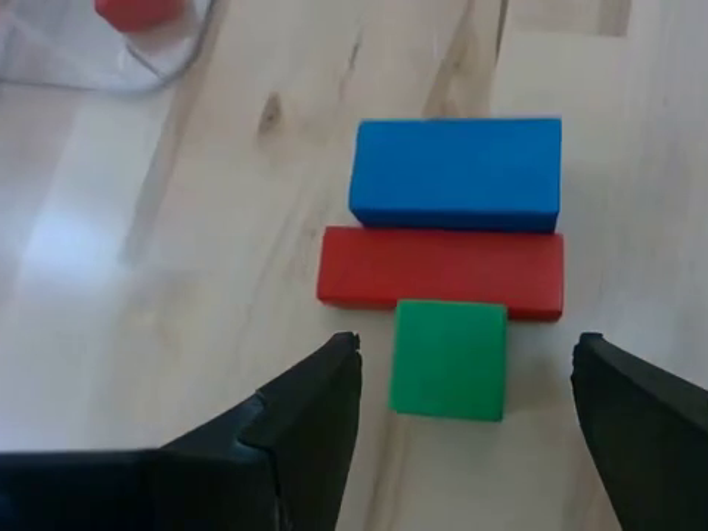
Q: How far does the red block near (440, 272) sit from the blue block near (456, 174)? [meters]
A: 0.028 meters
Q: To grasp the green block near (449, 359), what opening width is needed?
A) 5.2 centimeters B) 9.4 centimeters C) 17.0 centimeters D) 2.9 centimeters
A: D
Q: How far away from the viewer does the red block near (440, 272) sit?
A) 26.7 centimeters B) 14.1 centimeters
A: B
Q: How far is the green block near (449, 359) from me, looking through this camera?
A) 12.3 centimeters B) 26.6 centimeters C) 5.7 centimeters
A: A
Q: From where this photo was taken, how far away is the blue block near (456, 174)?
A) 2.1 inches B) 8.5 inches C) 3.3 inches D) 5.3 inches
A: D
